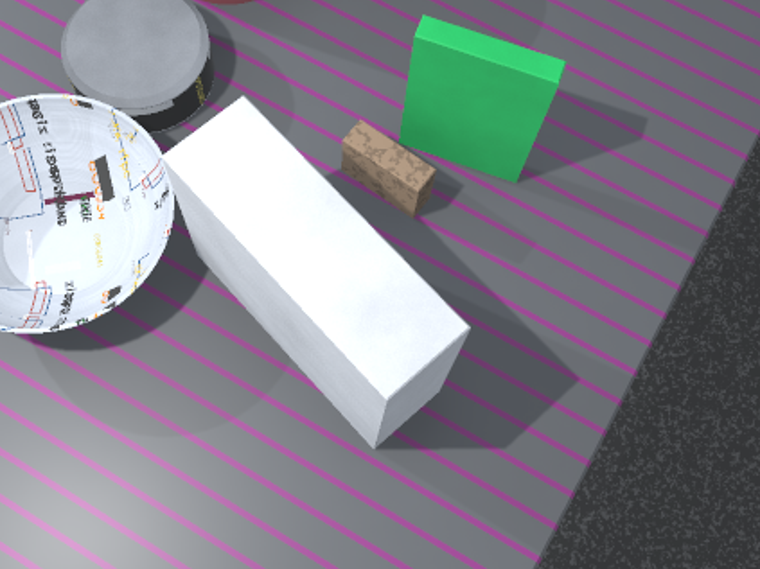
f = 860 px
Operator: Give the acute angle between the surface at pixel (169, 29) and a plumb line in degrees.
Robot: 90°
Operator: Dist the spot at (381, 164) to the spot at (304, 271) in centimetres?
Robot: 12.9 centimetres
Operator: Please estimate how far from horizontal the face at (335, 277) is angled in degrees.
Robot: 0°
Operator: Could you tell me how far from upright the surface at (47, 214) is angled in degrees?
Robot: 90°
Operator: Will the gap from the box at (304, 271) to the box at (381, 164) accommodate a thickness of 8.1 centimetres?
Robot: nope
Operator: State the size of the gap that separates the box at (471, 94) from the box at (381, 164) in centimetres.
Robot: 1.8 centimetres
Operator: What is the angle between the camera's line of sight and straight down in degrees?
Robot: 21°
